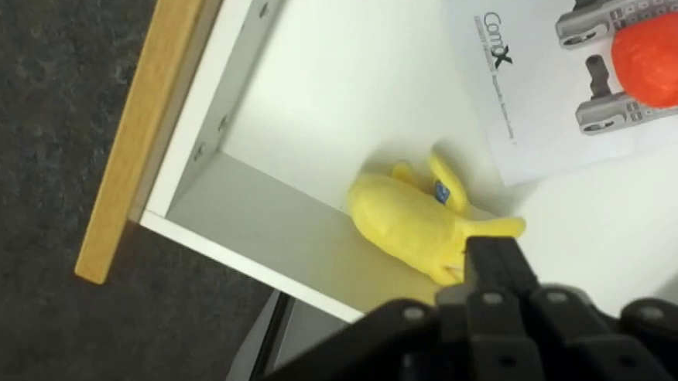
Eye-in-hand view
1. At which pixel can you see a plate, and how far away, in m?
plate not found
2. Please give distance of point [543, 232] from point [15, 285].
1.718 m
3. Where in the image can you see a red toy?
[659, 59]
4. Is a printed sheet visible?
yes
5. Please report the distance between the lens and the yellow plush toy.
0.386 m
